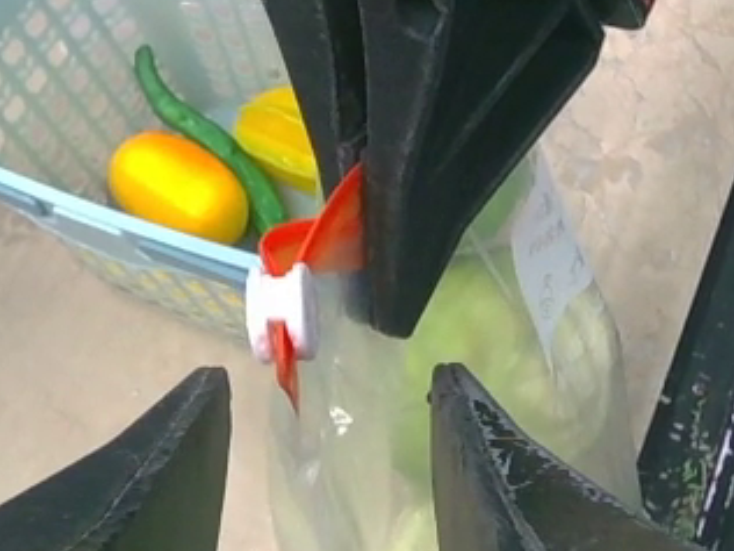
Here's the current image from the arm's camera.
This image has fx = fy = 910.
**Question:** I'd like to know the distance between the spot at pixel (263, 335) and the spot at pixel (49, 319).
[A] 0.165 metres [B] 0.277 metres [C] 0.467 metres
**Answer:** C

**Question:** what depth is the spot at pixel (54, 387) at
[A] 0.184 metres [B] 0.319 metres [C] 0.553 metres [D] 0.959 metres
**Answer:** C

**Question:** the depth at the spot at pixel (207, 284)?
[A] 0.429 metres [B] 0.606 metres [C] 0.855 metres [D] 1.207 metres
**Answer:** A

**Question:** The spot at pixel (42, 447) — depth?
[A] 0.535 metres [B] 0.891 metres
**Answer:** A

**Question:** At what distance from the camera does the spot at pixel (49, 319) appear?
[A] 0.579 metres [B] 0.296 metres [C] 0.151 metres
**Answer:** A

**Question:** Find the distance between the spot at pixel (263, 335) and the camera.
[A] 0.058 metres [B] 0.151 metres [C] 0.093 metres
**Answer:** B

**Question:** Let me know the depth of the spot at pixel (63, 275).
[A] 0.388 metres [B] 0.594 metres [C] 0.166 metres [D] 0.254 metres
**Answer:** B

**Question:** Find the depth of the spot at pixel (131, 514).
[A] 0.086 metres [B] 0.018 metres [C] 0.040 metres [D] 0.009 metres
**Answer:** A

